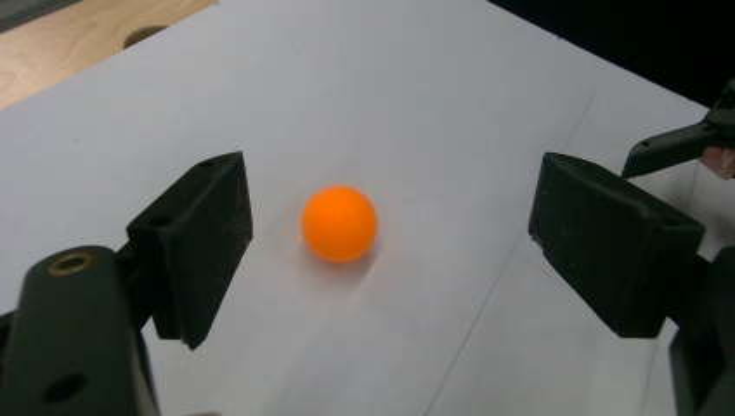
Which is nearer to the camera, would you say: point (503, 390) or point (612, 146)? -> point (503, 390)
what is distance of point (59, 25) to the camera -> 0.309m
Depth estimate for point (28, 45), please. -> 0.292m
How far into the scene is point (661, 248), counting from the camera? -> 0.069m
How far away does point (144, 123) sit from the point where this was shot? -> 0.241m
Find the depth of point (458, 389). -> 0.184m
